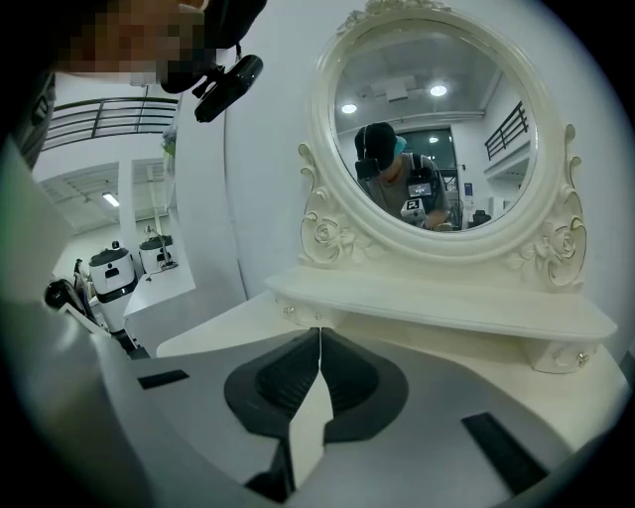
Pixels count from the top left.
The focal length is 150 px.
Find the distance between the spot at x=308, y=368 and the camera. A rough figure will do.
Answer:
About 9 cm.
The spot at x=206, y=295 vs the spot at x=438, y=349: is the first one nearer the camera? Reply YES or NO.
Answer:
NO
In the actual world, the spot at x=218, y=286 is how far from the spot at x=297, y=289? A rough figure will do.
Answer:
I get 61 cm.
Please report the distance between the lens and the spot at x=246, y=188. A rough figure will do.
Answer:
57 cm from the camera.
how far past the spot at x=348, y=263 is the spot at x=218, y=286, depth-wise
A rough figure will do.
Answer:
Depth difference is 33 cm.
